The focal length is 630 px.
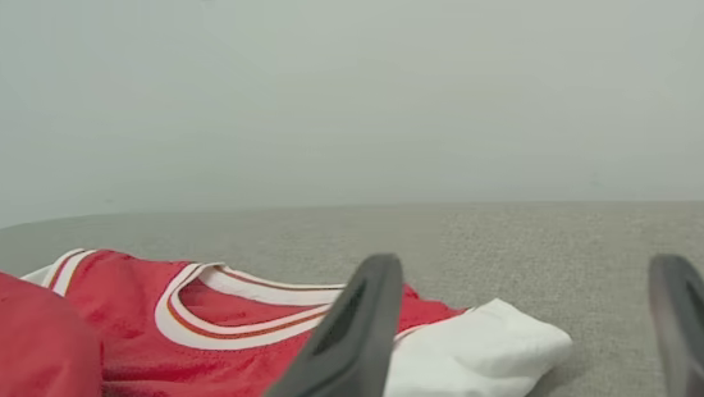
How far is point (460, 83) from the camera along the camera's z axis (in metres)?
0.61

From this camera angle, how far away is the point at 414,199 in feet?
2.28

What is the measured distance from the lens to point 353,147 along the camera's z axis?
69.9cm

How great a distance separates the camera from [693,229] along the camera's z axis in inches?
14.16

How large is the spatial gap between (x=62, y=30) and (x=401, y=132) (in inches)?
16.05

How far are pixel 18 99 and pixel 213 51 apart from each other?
1.013 feet

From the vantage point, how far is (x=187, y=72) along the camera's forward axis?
752mm

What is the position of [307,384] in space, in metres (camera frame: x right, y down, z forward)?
(-0.005, 0.024, 0.083)

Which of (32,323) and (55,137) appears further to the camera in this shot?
(55,137)

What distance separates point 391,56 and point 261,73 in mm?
151

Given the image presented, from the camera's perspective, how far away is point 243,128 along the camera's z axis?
75.4 cm

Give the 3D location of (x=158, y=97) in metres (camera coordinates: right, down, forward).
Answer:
(-0.210, -0.112, 0.789)

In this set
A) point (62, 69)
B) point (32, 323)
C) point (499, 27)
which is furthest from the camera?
point (62, 69)

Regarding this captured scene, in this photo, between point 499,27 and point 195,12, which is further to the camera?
point 195,12

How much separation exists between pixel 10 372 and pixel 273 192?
1.581ft

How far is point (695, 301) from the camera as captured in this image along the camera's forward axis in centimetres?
8.4

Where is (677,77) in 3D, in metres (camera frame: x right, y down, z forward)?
(0.283, -0.110, 0.508)

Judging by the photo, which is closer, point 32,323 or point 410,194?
point 32,323

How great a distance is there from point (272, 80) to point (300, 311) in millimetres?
380

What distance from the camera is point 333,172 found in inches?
28.57

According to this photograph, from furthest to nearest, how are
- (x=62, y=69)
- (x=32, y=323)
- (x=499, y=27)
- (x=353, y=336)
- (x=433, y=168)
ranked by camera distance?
(x=62, y=69), (x=433, y=168), (x=499, y=27), (x=32, y=323), (x=353, y=336)

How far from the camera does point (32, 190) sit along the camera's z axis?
97.0 centimetres

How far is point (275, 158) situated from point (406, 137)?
0.544 feet
